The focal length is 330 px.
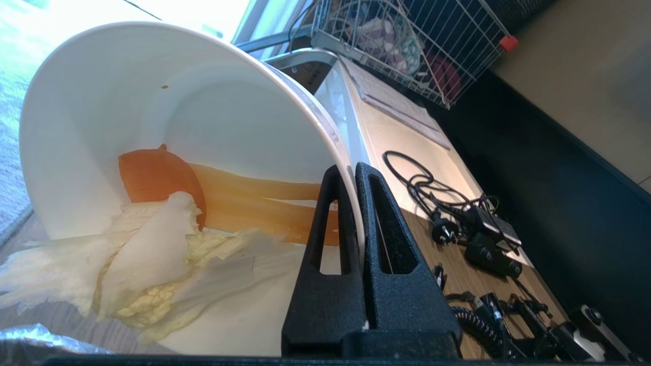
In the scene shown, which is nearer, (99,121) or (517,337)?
(99,121)

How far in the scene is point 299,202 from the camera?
145 millimetres

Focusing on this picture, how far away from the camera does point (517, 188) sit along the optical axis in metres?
0.782

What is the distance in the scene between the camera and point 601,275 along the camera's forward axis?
1.927 ft

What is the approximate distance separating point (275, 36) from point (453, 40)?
0.589 meters

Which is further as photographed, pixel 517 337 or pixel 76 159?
pixel 517 337

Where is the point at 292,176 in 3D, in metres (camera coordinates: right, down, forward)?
(-0.016, -0.004, 0.150)

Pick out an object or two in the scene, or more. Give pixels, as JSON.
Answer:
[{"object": "wire basket", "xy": [407, 46]}]

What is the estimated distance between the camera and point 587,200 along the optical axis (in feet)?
2.081

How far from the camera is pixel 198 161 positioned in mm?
154

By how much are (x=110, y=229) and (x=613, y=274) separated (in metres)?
0.754

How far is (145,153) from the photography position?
14.4 centimetres

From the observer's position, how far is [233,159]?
6.00 inches

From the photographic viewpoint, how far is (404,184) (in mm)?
525

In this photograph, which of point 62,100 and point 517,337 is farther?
point 517,337

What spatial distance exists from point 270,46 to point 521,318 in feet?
3.460

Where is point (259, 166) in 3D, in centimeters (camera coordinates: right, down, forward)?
(-3.1, -0.8, 15.1)

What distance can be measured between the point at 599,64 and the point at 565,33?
0.137 m
